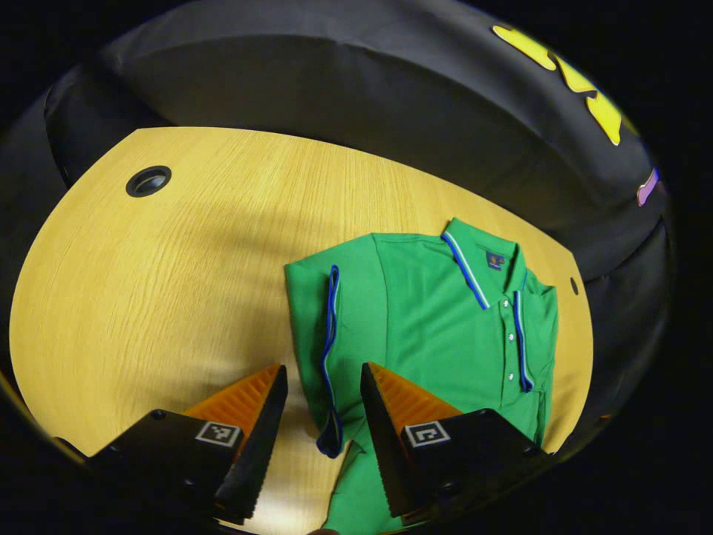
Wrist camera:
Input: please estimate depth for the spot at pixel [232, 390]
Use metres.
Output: The depth is 0.094 metres.
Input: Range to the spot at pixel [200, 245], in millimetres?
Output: It's roughly 156 millimetres from the lens.
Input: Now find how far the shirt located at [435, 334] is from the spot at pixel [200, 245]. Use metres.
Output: Estimated: 0.215 metres.
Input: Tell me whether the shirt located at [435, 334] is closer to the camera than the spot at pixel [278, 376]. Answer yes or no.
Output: no
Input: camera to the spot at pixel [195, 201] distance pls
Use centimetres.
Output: The camera is 17.3 centimetres from the spot at pixel [195, 201].
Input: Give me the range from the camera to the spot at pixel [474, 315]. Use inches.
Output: Close to 8.8 inches.
